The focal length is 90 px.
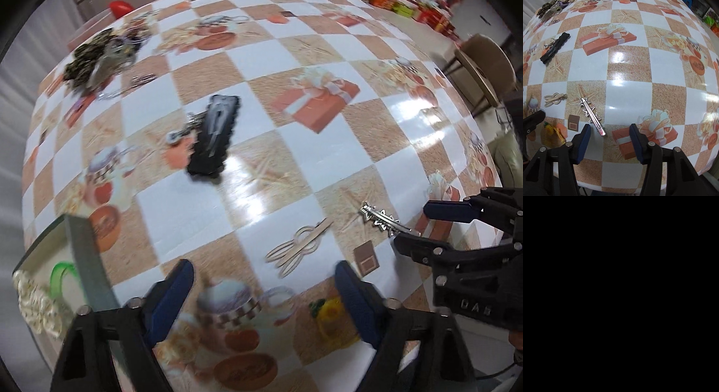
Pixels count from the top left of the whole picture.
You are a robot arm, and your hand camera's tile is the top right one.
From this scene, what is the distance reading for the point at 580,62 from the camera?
136mm

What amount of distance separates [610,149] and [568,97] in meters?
0.104

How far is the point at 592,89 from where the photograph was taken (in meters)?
0.131

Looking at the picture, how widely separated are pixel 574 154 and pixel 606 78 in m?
0.107

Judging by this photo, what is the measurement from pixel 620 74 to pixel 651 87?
0.048 m

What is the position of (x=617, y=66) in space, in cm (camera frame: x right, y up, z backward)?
(-0.4, 4.7, -13.5)

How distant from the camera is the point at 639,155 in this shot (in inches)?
2.84

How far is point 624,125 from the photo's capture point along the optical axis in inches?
4.96

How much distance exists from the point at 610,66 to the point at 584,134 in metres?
0.101

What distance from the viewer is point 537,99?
0.131 meters

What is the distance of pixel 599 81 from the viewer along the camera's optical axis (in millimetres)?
132

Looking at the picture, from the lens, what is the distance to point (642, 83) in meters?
0.132

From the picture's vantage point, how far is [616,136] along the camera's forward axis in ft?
0.406

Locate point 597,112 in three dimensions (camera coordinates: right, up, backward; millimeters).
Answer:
(-33, -21, -128)

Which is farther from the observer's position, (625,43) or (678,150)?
(625,43)

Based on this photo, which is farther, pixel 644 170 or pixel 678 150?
pixel 644 170

